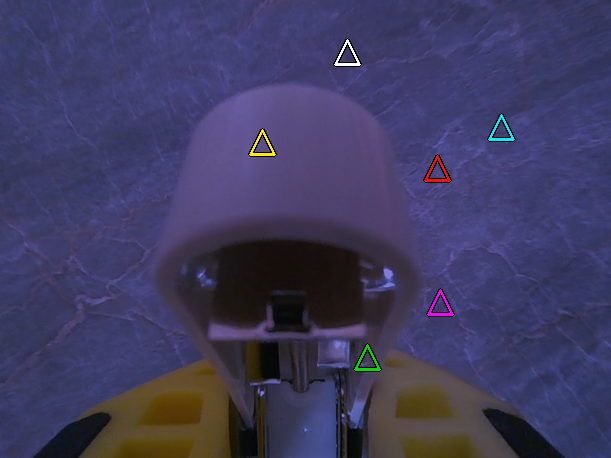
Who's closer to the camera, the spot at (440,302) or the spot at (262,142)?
the spot at (262,142)
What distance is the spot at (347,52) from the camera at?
0.145m
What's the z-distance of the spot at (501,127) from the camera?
0.142m
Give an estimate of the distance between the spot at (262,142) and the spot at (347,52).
0.113m
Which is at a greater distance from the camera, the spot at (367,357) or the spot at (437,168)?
the spot at (437,168)
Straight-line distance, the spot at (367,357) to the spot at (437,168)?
0.100m
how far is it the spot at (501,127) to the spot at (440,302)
0.071m
